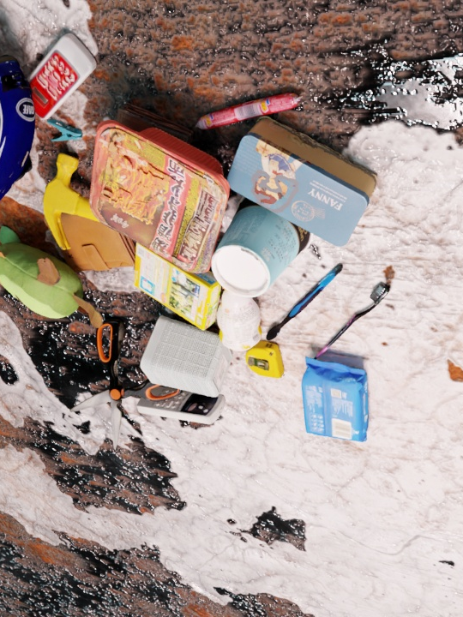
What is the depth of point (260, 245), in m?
0.944
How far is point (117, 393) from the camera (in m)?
1.300
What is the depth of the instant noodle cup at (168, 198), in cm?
99.5
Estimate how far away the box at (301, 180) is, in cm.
94.9
